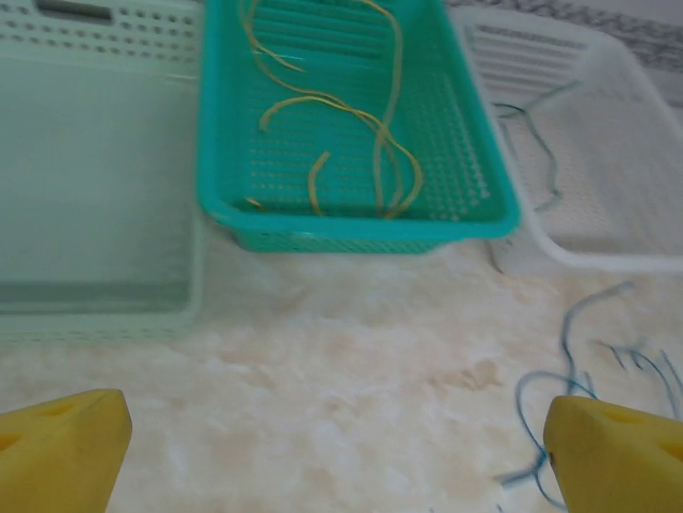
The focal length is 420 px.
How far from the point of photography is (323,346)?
365 mm

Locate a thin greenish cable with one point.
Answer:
(551, 165)

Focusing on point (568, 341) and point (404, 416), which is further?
point (568, 341)

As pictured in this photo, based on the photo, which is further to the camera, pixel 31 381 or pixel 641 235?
pixel 641 235

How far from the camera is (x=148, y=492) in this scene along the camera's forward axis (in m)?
0.29

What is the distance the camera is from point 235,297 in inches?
14.41

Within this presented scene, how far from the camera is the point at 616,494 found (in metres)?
0.07

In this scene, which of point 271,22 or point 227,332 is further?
point 271,22

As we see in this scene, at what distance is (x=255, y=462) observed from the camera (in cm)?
31.1

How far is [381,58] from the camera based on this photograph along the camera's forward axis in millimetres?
543

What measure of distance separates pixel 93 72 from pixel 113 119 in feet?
0.23

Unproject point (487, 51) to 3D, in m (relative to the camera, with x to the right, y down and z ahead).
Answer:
(0.193, -0.263, 0.526)

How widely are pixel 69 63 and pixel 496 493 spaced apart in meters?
0.58

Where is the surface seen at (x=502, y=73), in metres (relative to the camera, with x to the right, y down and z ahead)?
(0.223, -0.248, 0.554)

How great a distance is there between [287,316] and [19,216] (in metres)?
0.24

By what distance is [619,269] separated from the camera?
349 mm

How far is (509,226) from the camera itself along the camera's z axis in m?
0.34

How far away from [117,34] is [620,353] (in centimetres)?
62.5
